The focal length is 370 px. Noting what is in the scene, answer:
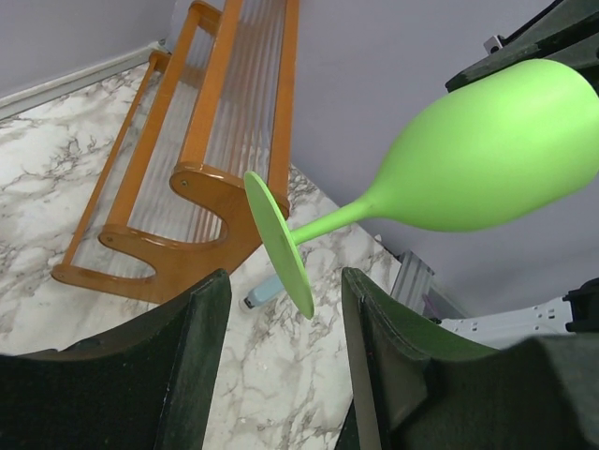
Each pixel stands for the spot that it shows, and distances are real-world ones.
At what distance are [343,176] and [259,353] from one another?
43.8cm

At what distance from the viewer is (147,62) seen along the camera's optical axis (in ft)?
2.46

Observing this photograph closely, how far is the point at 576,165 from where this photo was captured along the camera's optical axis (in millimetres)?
176

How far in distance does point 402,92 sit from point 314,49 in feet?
0.62

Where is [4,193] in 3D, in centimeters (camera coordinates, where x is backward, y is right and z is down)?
(-49.3, -40.6, -4.9)

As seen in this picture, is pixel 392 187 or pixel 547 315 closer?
pixel 392 187

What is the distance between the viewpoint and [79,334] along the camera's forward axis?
463 mm

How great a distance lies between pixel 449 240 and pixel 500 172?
27.69 inches

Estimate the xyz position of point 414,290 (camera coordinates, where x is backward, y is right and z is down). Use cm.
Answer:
(-84.7, 25.7, 13.9)

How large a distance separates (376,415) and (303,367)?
0.56 meters

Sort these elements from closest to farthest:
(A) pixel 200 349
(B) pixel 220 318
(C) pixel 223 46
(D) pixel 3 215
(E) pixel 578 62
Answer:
(A) pixel 200 349 → (B) pixel 220 318 → (E) pixel 578 62 → (C) pixel 223 46 → (D) pixel 3 215

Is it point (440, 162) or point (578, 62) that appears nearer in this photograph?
point (440, 162)

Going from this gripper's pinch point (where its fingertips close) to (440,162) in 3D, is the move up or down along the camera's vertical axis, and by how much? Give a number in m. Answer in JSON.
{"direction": "up", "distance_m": 0.050}

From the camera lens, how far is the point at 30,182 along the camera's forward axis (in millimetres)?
517

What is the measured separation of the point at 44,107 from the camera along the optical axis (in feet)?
1.91

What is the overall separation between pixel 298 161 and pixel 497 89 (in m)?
0.69

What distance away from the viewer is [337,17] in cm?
64.6

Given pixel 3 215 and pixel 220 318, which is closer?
pixel 220 318

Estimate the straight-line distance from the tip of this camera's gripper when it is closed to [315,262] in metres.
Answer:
0.58

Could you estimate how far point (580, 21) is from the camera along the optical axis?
0.20 metres

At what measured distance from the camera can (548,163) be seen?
0.17 metres

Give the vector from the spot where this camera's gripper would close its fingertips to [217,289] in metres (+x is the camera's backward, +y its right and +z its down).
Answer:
(0.027, -0.021, 0.001)

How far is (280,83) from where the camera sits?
1.448 ft

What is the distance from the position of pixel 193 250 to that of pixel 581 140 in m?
0.35

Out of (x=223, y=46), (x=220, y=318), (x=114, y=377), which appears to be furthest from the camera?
(x=223, y=46)

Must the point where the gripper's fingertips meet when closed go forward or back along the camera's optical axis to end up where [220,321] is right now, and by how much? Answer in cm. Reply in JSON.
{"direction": "back", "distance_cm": 2.3}

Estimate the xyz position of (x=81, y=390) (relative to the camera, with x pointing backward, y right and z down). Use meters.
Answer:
(-0.049, -0.030, 0.021)
